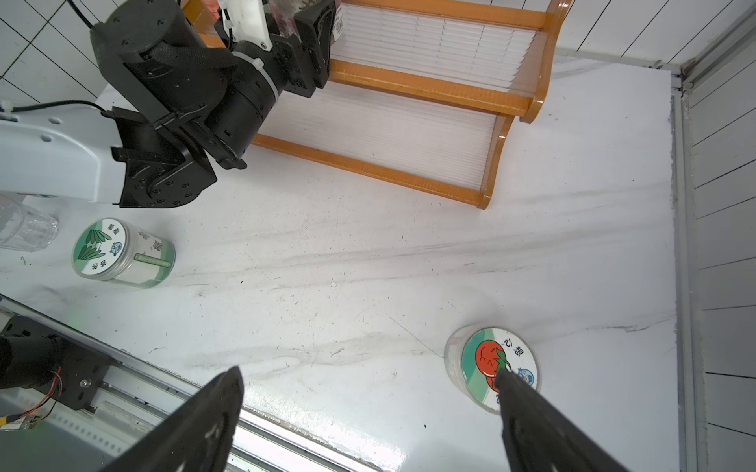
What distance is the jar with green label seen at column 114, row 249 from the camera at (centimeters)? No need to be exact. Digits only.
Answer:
36
